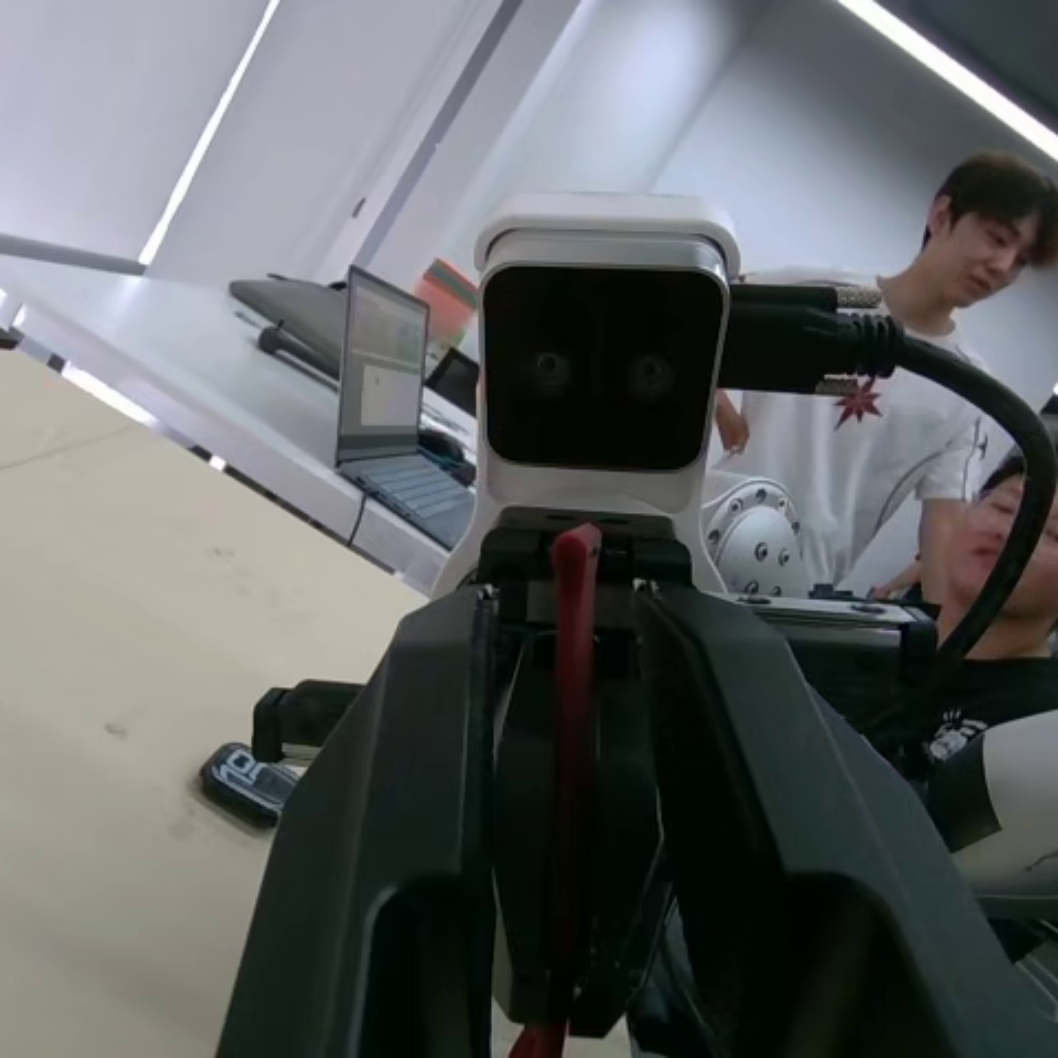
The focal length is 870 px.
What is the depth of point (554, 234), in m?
0.154
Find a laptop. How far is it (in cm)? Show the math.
Pixel: (382, 461)
Opposite edges: (353, 267), (415, 525)
Size in pixels = sqrt((415 - 353)^2 + (525 - 267)^2) = 265 px
Real size ≈ 31.0 cm
Distance from the camera = focal length * real size / size in pixels = 870 * 31.0 / 265 = 101.8 cm
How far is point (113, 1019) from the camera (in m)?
0.247
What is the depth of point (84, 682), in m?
0.367
